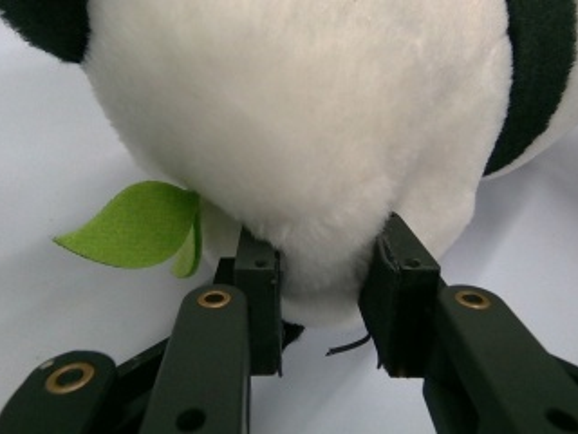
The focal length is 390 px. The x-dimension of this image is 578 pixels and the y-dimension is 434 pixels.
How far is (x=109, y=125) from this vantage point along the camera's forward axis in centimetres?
17.2

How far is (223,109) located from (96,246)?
1.81 inches

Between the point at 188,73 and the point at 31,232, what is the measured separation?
102 millimetres

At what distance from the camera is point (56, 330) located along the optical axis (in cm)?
12.1

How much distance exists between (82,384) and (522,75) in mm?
115

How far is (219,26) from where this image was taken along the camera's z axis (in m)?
0.065

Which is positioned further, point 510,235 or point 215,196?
point 510,235

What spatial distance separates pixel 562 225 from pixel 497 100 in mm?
201

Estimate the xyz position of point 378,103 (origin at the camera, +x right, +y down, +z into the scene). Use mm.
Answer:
(21, -26, 91)

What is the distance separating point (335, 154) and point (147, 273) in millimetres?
94

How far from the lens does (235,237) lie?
0.329ft

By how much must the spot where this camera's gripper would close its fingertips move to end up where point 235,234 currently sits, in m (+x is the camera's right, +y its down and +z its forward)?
(-0.023, -0.002, -0.014)

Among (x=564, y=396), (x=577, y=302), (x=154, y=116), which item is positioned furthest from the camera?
(x=577, y=302)

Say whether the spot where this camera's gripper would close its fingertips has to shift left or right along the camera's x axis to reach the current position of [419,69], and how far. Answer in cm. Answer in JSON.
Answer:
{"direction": "right", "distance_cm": 2.2}

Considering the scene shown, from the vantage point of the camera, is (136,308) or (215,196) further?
(136,308)

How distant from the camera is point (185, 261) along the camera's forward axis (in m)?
0.129

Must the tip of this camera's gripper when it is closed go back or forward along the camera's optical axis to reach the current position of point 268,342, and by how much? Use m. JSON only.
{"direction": "back", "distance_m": 0.032}

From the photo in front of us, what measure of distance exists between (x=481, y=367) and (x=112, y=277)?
0.120 metres

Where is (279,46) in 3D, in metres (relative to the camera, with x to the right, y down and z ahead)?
(-0.002, -0.029, 0.067)

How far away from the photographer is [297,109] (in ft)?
0.236

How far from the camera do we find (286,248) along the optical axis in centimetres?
8.9

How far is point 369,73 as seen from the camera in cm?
8.7

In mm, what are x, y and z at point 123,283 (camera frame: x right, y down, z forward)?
(-58, 23, 136)

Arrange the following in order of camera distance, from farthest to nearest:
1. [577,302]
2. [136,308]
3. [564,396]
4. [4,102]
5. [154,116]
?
[577,302]
[4,102]
[136,308]
[154,116]
[564,396]

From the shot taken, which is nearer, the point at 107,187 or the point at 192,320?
the point at 192,320

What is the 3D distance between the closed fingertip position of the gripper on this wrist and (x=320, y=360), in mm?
57

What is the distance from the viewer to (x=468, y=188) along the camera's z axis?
0.338 ft
